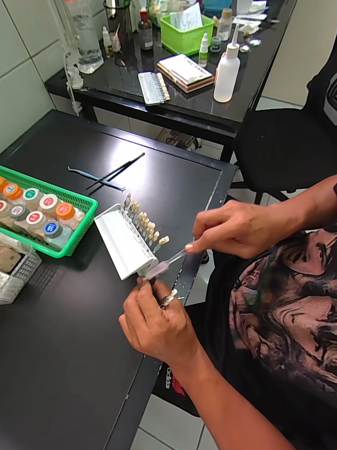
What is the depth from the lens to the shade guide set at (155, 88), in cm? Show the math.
Edges: (149, 72), (158, 104)
Real size across the view ≈ 9.4 cm
Size in pixels = √((158 − 149)² + (104 − 72)²) = 33 px
Focal length ≈ 210 px
Depth = focal length × real size ÷ size in pixels = 210 × 9.4 ÷ 33 = 59.8 cm
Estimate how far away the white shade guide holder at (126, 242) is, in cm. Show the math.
Edges: (101, 213), (143, 276)
Real size across the view ≈ 13.5 cm
Size in pixels = √((143 − 101)² + (276 − 213)²) = 76 px
Depth = focal length × real size ÷ size in pixels = 210 × 13.5 ÷ 76 = 37.3 cm
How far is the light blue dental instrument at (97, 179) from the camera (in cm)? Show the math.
Edges: (67, 168), (125, 190)
Real size across the view ≈ 15.4 cm
Size in pixels = √((125 − 67)² + (190 − 168)²) = 62 px
Depth = focal length × real size ÷ size in pixels = 210 × 15.4 ÷ 62 = 52.2 cm
